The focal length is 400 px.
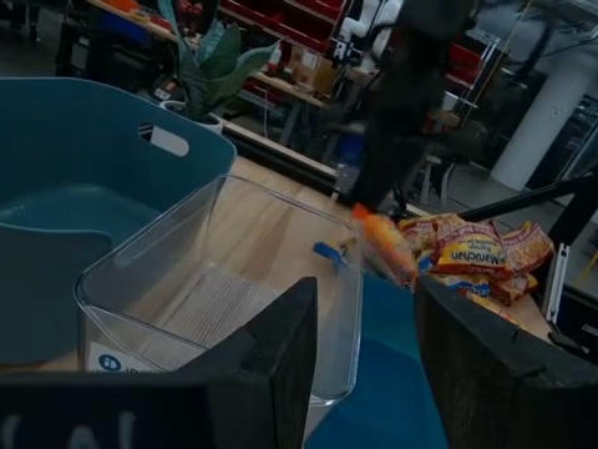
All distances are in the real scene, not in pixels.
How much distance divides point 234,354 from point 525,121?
5.032m

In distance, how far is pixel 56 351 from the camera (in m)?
0.282

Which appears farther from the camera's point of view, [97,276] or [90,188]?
[90,188]

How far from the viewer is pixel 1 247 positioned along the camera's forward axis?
21.8 cm

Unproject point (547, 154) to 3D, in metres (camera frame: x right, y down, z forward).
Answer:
(2.772, -0.787, 4.260)

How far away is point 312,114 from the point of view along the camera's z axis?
3.480m

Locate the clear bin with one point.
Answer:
(219, 287)

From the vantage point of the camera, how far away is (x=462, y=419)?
74mm

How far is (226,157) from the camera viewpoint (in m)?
0.434

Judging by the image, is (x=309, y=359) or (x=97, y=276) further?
(x=97, y=276)

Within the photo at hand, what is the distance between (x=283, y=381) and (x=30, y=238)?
0.675ft

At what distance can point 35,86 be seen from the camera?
39.3 cm

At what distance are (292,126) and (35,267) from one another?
133.47 inches

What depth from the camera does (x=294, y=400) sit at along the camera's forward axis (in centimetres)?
7.5

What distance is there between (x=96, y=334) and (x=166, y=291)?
0.606 feet

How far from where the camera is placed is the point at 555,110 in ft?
13.595

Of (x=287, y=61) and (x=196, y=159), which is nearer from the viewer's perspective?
(x=196, y=159)

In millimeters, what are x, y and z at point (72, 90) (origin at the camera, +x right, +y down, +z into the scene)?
(-228, -136, 429)
